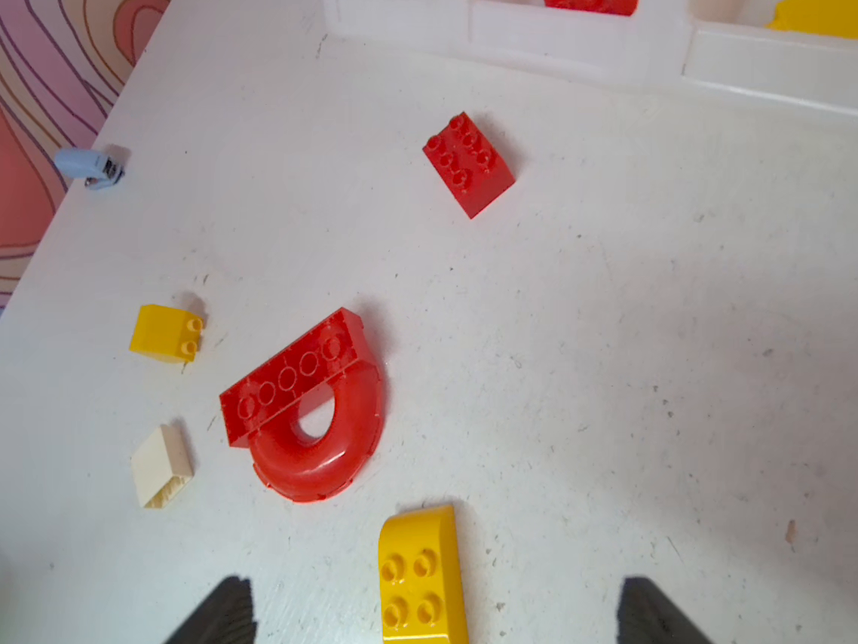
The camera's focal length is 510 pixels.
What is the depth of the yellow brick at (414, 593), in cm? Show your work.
True size ≈ 3.6 cm
Endpoints: (381, 597), (461, 588)
Size in pixels = √((461 − 381)² + (597 − 588)²) = 81 px
Depth = focal length × true size ÷ size in pixels = 510 × 3.6 ÷ 81 = 22.7 cm
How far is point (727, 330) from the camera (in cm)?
21.3
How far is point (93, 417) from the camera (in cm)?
40.6
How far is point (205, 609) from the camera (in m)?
0.083
